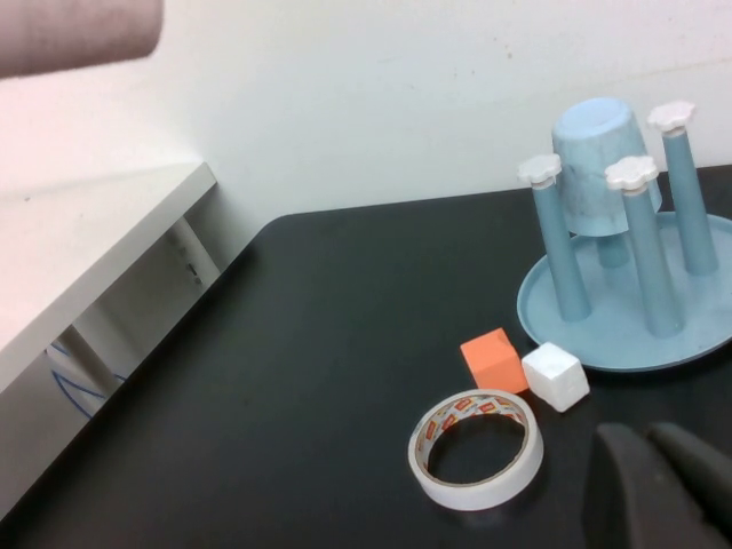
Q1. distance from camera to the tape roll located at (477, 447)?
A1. The camera is 46cm from the tape roll located at (477, 447).

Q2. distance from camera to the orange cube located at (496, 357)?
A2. The camera is 48cm from the orange cube located at (496, 357).

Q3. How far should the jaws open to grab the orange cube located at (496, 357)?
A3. About 4cm, judging by the image.

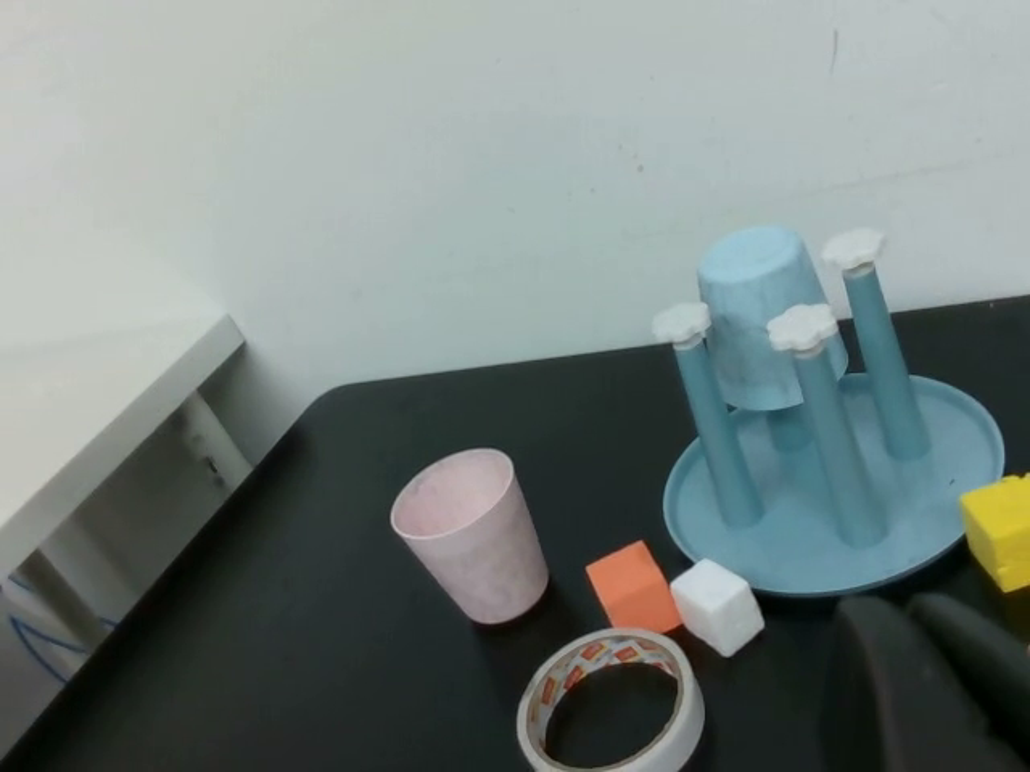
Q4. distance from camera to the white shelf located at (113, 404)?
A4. The camera is 91cm from the white shelf located at (113, 404).

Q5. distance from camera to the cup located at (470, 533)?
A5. The camera is 50cm from the cup located at (470, 533).

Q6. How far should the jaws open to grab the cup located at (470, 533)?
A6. About 6cm, judging by the image.

